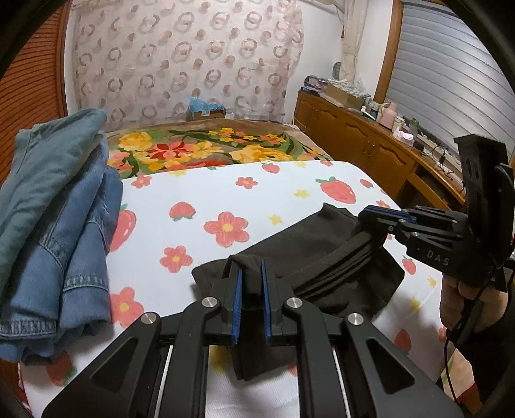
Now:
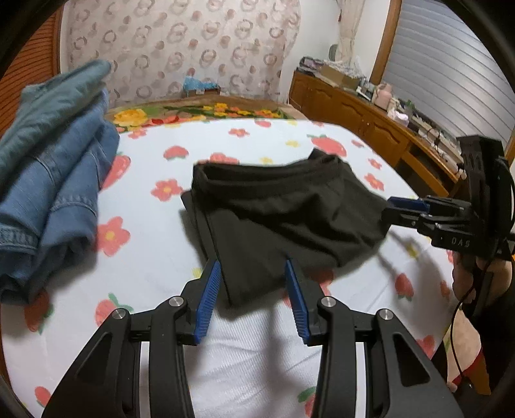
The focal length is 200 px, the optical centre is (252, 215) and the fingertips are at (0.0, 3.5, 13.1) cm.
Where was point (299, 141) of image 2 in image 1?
[308, 190]
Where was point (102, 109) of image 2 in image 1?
[102, 166]
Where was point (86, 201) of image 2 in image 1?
[96, 281]
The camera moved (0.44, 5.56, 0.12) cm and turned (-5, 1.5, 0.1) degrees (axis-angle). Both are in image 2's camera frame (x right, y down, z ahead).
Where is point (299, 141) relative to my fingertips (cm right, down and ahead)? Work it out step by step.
Same point in image 1: (308, 190)
Lens distortion: too large to triangulate
Depth: about 32.3 cm
Right of the camera: about 8.2 cm
Down from the camera: about -12.9 cm
From the fingertips = (right, down, depth) - fingertips = (8.2, -12.9, 32.3) - (0.0, 3.5, 13.1) = (8.2, -16.4, 19.2) cm
Would closing now pinch that exact spot? no
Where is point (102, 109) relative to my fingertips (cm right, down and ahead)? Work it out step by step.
Same point in image 1: (102, 166)
Lens distortion: too large to triangulate
Depth: about 15.9 cm
Right of the camera: about -17.7 cm
Down from the camera: about -12.6 cm
From the fingertips = (right, down, depth) - fingertips = (-17.7, -12.6, 15.9) - (0.0, 3.5, 13.1) = (-17.7, -16.1, 2.8) cm
Would closing now pinch that exact spot? no
